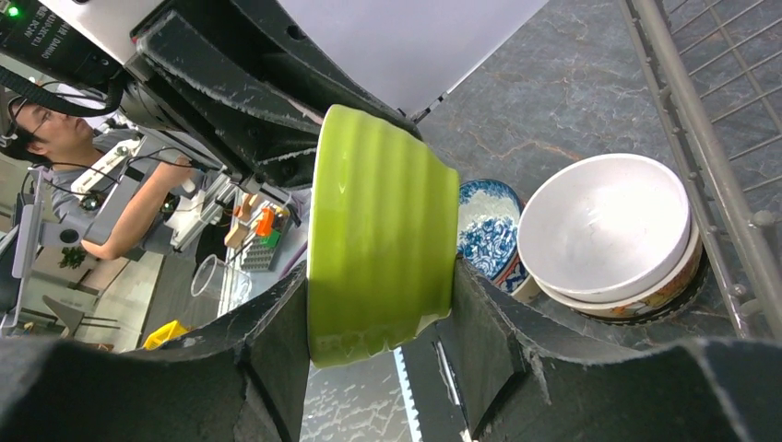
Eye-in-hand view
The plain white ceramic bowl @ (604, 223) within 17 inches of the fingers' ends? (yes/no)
Yes.
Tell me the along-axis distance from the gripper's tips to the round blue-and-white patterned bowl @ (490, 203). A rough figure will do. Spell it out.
Seven inches.
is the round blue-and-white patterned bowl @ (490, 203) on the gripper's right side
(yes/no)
Yes.
